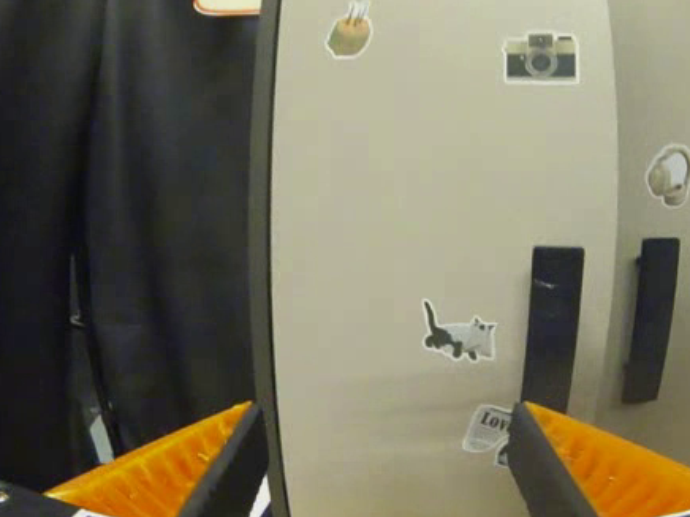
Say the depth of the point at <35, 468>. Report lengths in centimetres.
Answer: Depth: 61.7 centimetres.
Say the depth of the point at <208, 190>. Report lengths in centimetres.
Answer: Depth: 75.7 centimetres.
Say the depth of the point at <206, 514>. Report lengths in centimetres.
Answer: Depth: 10.0 centimetres.
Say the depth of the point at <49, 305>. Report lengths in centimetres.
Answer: Depth: 67.4 centimetres.
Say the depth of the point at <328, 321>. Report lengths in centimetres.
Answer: Depth: 36.7 centimetres.
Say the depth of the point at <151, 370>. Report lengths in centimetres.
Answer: Depth: 81.0 centimetres.
